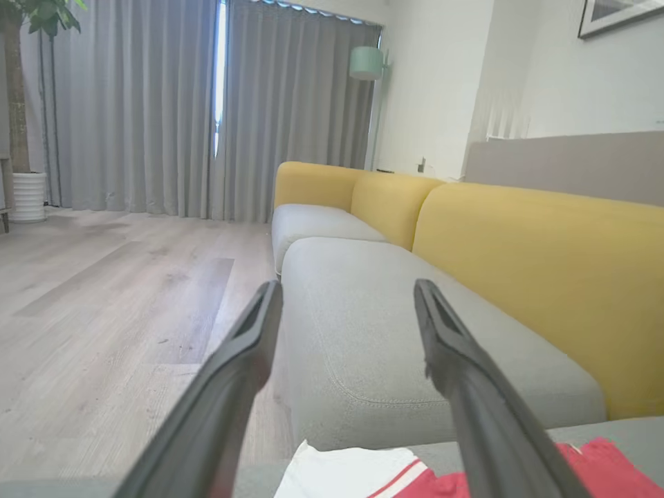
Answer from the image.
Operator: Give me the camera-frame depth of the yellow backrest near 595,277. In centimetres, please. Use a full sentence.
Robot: The picture puts the yellow backrest near 595,277 at a depth of 69.9cm.
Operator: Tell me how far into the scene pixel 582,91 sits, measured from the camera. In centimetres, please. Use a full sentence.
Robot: The estimated depth of pixel 582,91 from the camera is 139.6cm.
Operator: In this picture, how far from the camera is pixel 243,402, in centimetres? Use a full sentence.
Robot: The distance between the camera and pixel 243,402 comes out to 7.5cm.
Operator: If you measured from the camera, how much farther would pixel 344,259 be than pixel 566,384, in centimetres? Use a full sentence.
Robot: Along the optical axis, pixel 344,259 is offset behind pixel 566,384 by 57.8cm.
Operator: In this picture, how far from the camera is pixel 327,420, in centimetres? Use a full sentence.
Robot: Looking through the camera, pixel 327,420 is about 52.0cm away.
